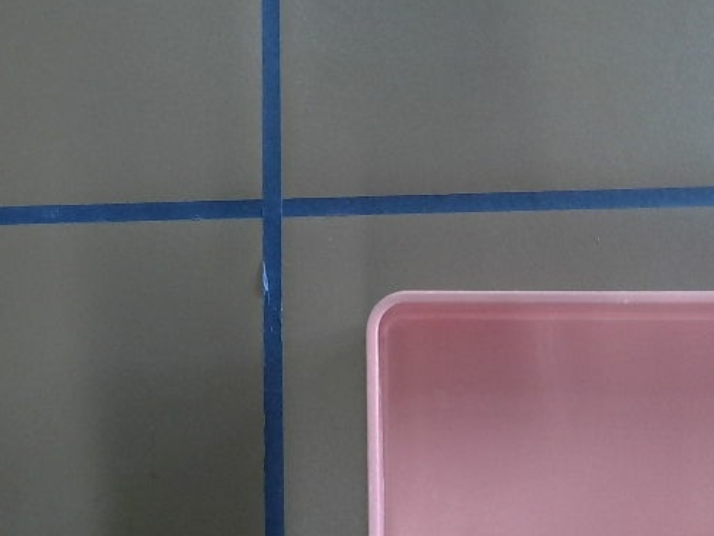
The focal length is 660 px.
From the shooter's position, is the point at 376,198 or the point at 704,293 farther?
the point at 376,198

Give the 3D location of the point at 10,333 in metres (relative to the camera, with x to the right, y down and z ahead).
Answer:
(-0.188, 0.036, 0.351)

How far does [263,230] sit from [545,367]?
164 mm

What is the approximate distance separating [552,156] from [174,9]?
223mm

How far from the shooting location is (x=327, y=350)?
351 millimetres

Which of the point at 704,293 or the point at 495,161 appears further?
the point at 495,161

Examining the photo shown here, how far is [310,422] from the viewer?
1.146 feet

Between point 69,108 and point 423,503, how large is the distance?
285 mm

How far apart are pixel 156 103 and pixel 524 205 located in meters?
0.207

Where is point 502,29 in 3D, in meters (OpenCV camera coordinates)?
(0.079, -0.130, 0.361)

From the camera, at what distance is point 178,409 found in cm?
34.9

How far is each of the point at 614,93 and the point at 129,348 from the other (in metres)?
0.293

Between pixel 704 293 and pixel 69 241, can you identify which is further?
pixel 69 241

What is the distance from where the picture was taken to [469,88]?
0.359 metres

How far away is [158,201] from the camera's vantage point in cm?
35.5

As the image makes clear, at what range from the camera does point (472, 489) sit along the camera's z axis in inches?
13.59

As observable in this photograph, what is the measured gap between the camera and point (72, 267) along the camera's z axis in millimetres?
353

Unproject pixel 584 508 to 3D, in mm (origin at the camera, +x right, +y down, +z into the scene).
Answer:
(114, 121, 345)

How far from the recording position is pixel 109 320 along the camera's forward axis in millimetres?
352

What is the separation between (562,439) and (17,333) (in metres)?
0.293

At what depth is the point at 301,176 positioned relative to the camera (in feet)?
1.169
